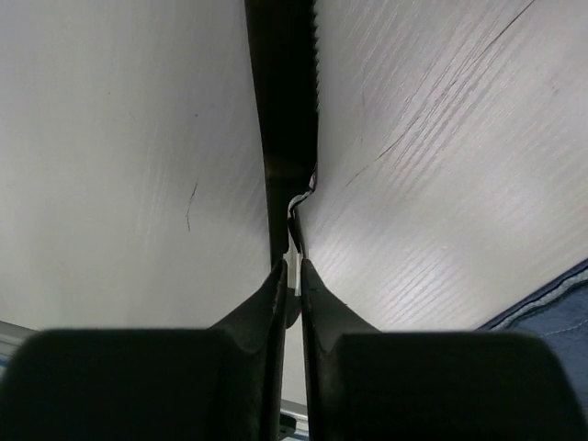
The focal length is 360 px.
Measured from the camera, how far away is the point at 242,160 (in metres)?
0.131

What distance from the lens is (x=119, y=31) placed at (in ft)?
0.339

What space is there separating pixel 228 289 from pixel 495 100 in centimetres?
14.8

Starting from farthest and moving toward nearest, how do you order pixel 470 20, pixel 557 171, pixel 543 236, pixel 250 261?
pixel 250 261
pixel 543 236
pixel 557 171
pixel 470 20

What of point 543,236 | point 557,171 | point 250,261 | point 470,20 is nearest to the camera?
point 470,20

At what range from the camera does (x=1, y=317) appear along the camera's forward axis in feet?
0.835

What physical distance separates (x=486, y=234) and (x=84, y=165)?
6.39 inches

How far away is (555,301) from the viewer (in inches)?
6.29

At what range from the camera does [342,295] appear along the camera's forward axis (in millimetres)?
183

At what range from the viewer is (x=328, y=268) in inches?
6.66

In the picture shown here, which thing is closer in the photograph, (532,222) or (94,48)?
(94,48)

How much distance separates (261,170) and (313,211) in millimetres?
27

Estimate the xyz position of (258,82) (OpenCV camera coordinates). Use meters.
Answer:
(-0.011, -0.042, 0.107)

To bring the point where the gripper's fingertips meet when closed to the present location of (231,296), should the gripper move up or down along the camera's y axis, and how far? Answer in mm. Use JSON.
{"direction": "down", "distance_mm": 22}

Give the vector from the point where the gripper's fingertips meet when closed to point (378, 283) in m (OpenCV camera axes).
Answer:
(0.041, 0.011, 0.023)

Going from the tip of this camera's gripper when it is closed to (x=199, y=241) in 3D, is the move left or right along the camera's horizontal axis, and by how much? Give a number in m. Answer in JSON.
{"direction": "left", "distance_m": 0.043}

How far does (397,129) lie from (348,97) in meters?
0.019

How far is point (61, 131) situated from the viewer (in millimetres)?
131

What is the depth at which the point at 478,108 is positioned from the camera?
107 mm

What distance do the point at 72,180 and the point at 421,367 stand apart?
6.27 inches

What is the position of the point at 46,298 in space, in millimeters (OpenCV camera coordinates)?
(-159, 47, 225)

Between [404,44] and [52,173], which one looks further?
[52,173]

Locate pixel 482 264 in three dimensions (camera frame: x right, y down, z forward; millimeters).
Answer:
(80, 18, 154)

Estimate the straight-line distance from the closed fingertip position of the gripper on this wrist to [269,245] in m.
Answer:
0.018

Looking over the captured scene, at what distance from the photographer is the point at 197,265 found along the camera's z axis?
7.08 inches
